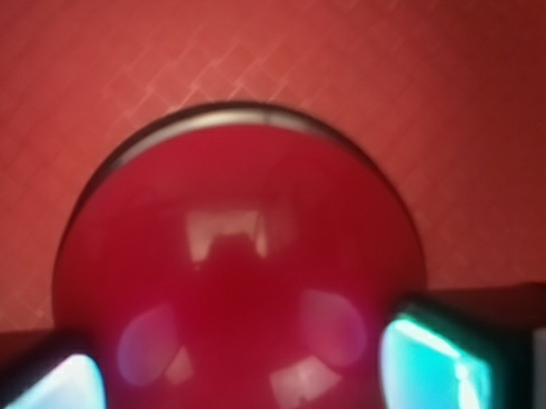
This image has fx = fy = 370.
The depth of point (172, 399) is 6.5 cm.
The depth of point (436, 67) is 10.3 cm.
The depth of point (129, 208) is 5.9 cm.
